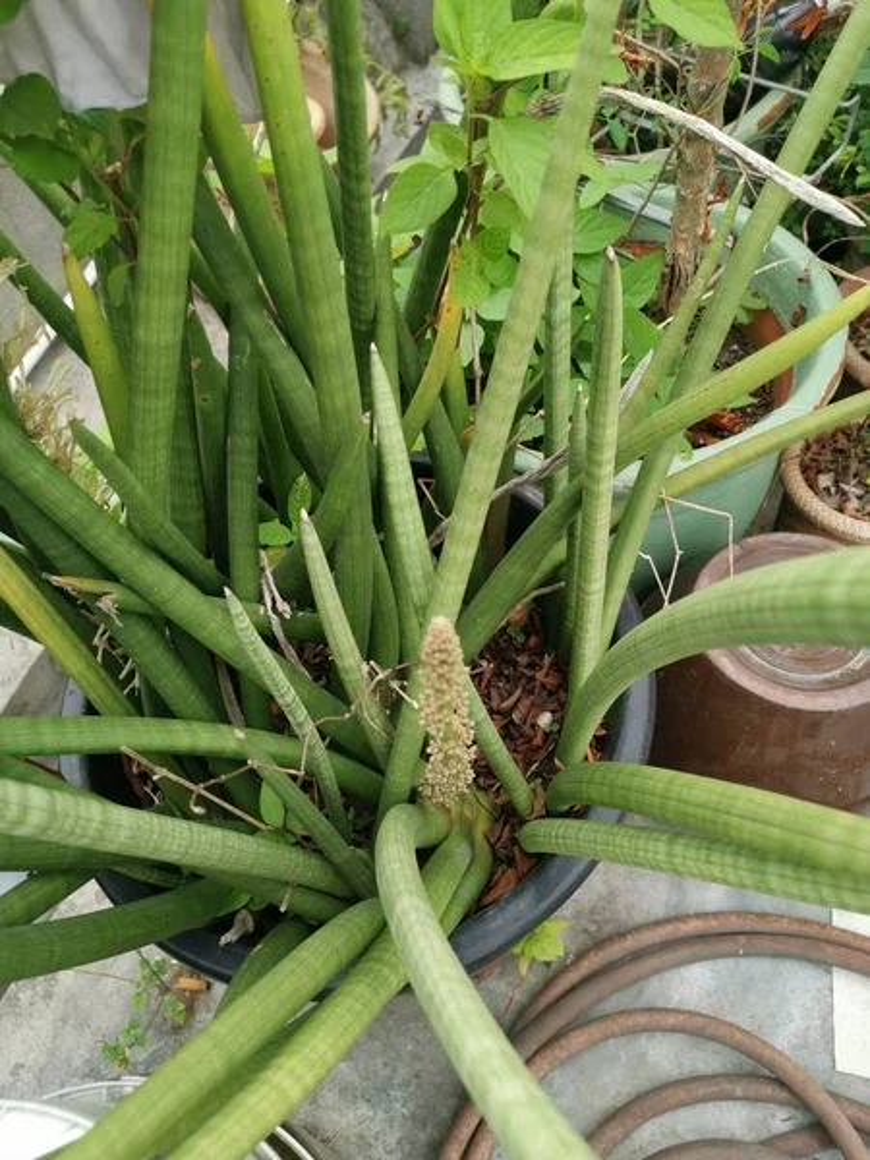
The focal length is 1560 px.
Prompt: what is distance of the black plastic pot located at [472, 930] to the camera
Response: It's about 1070 mm away.

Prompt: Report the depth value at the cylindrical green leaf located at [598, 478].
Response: Looks like 983 mm.

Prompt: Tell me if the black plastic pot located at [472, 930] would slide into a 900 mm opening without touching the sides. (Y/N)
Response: Y

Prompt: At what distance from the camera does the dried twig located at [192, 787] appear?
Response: 1013 mm, roughly.

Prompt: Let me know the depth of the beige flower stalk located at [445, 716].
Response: Its depth is about 837 mm.

